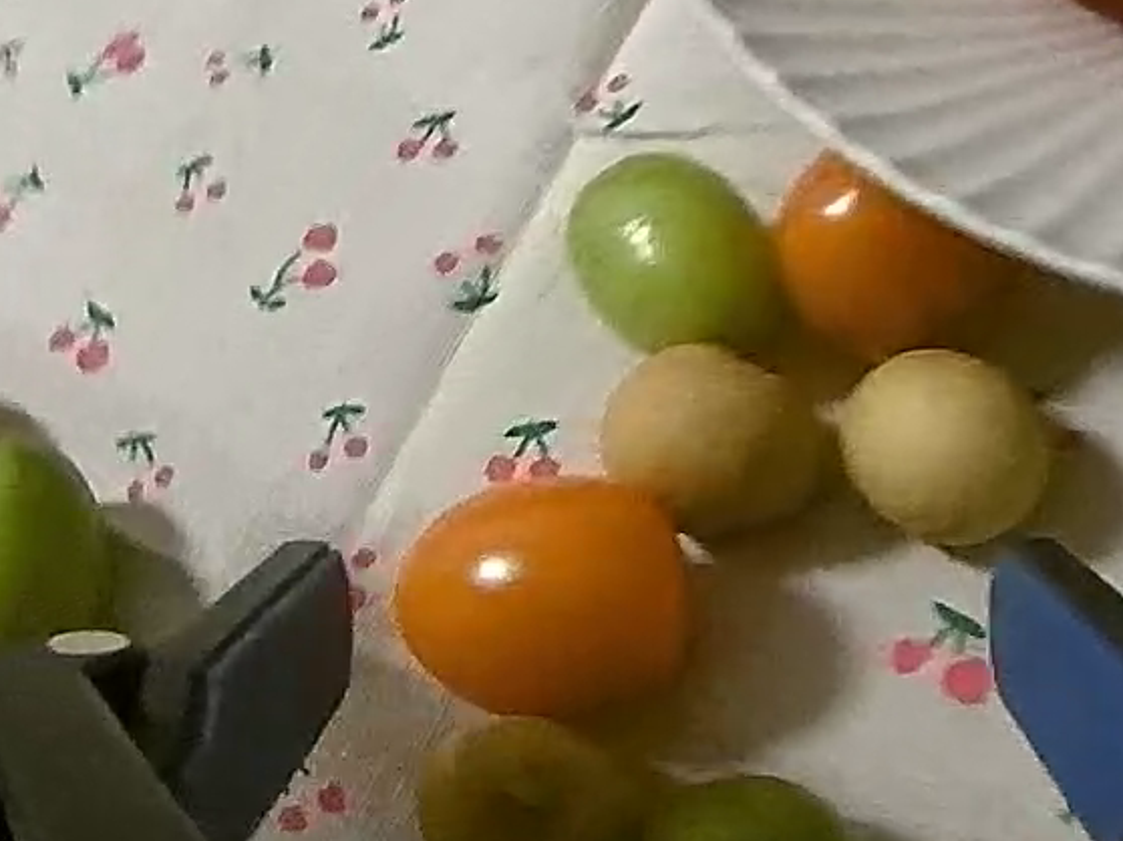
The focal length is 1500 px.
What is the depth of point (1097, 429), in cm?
20.4
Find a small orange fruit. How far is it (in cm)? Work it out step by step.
Pixel: (878, 258)
Opposite edges: (772, 217), (974, 337)
Span in pixels = sqrt((974 - 772)^2 + (337 - 217)^2) = 235 px
Physical span ≈ 3.3 cm
Distance from the camera = focal length * physical span / span in pixels = 1500 * 3.3 / 235 = 21.1 cm
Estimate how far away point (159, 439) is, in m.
0.23
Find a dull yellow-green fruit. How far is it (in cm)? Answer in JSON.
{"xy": [532, 821], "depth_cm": 16.3}
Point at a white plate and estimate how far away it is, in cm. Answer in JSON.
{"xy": [1085, 143], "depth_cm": 20.1}
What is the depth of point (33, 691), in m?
0.09
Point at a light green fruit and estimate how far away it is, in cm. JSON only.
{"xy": [677, 254], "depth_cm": 21.0}
